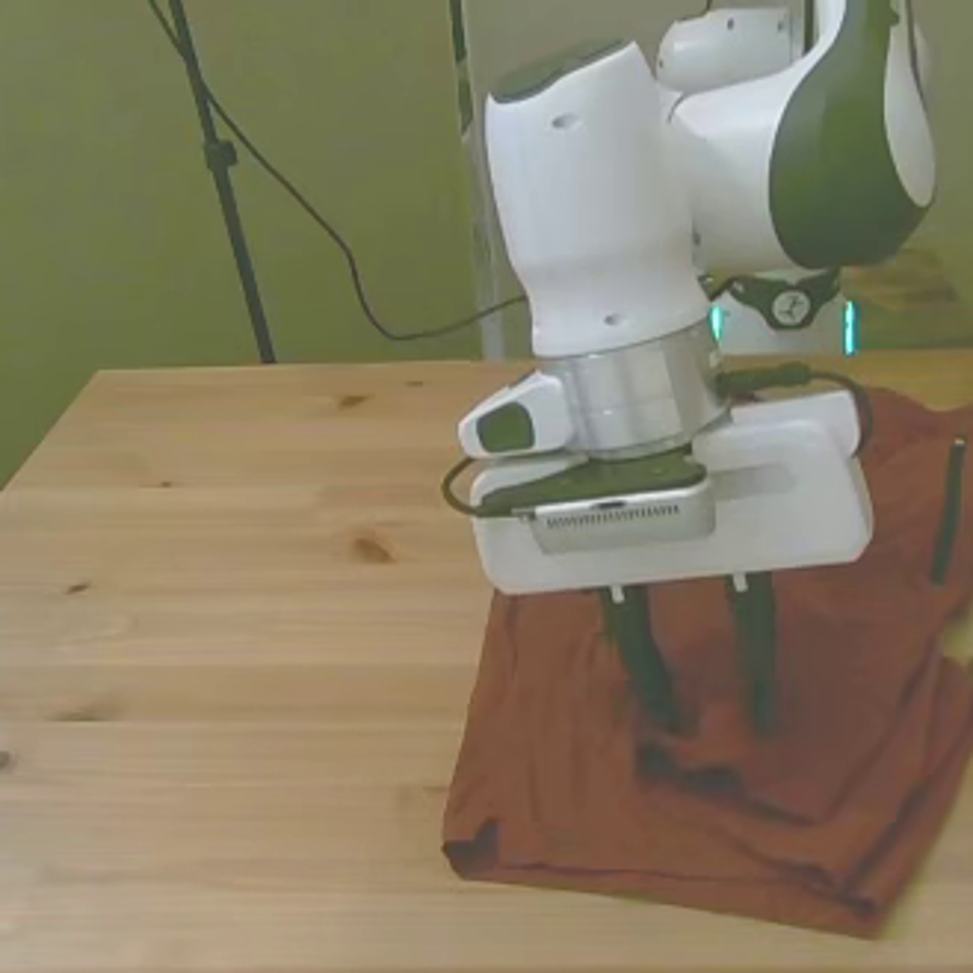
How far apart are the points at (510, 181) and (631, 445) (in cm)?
12.9
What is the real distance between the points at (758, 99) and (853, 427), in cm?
16.0
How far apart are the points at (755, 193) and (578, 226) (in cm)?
9.1
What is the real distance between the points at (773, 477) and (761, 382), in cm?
4.5
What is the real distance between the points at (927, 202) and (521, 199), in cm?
19.0
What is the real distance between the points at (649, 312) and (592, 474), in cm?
9.4
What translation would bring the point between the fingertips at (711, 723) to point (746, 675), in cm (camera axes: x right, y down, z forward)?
1.6, -3.1, -2.9
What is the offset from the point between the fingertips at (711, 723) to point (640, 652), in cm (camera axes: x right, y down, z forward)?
-3.8, -4.0, -1.4
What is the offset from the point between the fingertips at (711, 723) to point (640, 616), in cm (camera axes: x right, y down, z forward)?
-3.8, -5.9, -1.4
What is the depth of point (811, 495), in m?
0.539
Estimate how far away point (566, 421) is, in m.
0.541
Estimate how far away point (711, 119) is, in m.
0.556
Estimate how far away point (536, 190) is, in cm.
50.5
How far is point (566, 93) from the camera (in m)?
0.495
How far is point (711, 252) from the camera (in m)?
0.573
